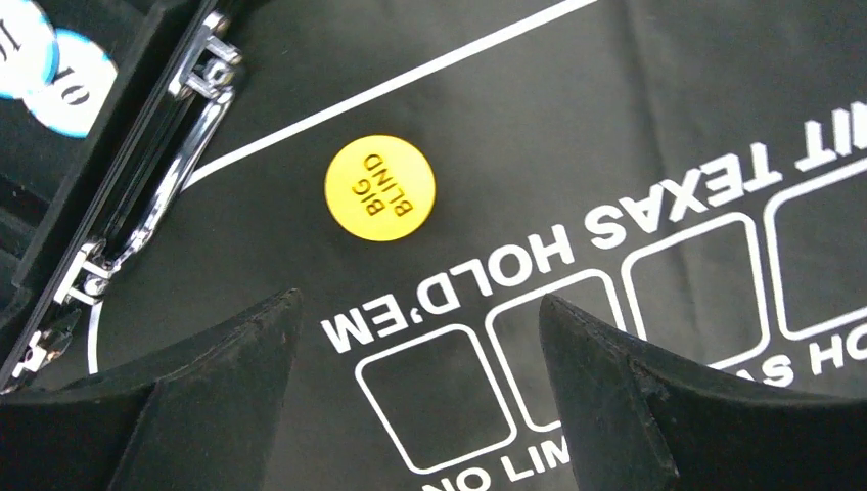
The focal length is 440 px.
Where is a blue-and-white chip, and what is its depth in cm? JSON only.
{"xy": [64, 104], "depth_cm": 17.8}
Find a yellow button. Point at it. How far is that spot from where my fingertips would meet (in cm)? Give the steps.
Where the fingertips would meet: at (418, 302), depth ≈ 14.9 cm
Yellow button: at (380, 184), depth ≈ 20.8 cm
Forward = object depth - fingertip depth = 20.8 - 14.9 = 5.9 cm
Right of the fingertips ≈ -1.8 cm
Down from the fingertips ≈ -4.8 cm
Total distance = √(forward² + right² + down²) = √(5.9² + (-1.8)² + (-4.8)²) = 7.8 cm
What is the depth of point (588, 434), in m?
0.108
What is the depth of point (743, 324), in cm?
25.1
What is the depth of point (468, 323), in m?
0.241
